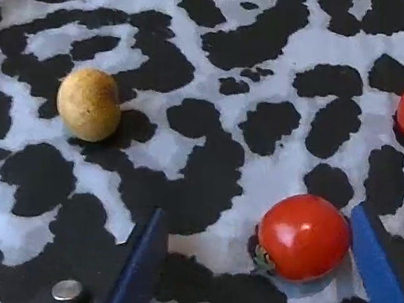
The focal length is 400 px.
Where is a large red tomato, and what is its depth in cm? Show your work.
Location: (304, 237)
Edges: (282, 279), (323, 198)
Size in the image = √((323 − 282)² + (279 − 198)²) = 91 px
True size ≈ 2.8 cm
Distance from the camera = focal length × true size / size in the image = 400 × 2.8 / 91 = 12.3 cm
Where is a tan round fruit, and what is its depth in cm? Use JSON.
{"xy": [88, 104], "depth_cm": 13.5}
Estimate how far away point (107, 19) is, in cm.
19.2
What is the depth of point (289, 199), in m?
0.123
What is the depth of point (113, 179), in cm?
13.8
